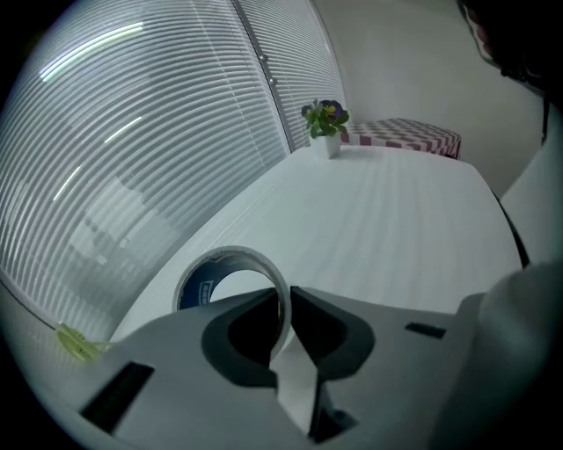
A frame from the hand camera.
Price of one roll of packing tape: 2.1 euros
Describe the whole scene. A white table stands beside windows covered by horizontal blinds, with a small potted flower at its far end. A roll of tape is near the dark gripper fingers in the foreground. Behind the table is something covered in a checked cloth, against a pale wall.
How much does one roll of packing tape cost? 2.1 euros
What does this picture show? It shows a gripper's view of a white table with a roll of tape and a potted flower, next to windows with blinds.
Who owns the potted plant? Can't tell from the photo
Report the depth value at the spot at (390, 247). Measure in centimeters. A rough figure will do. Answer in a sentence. The spot at (390, 247) appears at a camera distance of 12 centimetres.
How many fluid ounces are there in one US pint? There are 16 US fluid ounces in one US pint.
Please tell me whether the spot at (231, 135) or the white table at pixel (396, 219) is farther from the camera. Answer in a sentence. Given the spot at (231, 135) and the white table at pixel (396, 219), the farther one from the lens is the spot at (231, 135).
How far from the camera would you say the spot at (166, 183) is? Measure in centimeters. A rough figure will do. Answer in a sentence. The camera sees the spot at (166, 183) at a depth of 24 centimetres.
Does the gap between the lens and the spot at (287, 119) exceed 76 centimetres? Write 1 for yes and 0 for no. 0
